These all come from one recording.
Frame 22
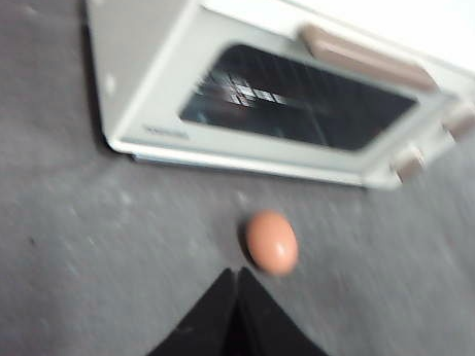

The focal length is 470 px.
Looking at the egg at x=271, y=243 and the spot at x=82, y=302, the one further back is the egg at x=271, y=243.
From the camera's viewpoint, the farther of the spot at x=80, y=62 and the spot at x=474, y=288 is the spot at x=474, y=288.
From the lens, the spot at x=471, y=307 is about twenty-two inches away.
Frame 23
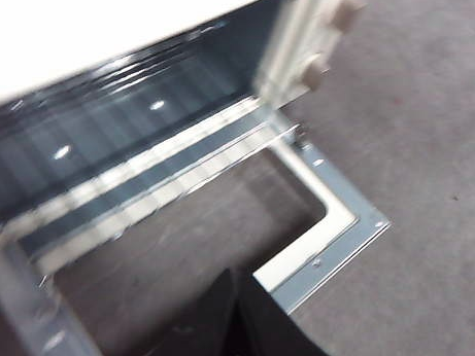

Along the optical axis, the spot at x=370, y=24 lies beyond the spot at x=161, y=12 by fifteen inches.
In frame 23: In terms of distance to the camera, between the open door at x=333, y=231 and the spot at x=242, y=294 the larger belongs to the open door at x=333, y=231.
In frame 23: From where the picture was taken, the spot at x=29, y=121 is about sixteen inches away.
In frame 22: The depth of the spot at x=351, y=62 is thirteen inches.
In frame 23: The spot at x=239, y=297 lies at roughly four inches from the camera.
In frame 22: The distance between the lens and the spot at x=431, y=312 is twenty-one inches.
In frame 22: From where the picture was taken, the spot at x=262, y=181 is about twenty inches away.
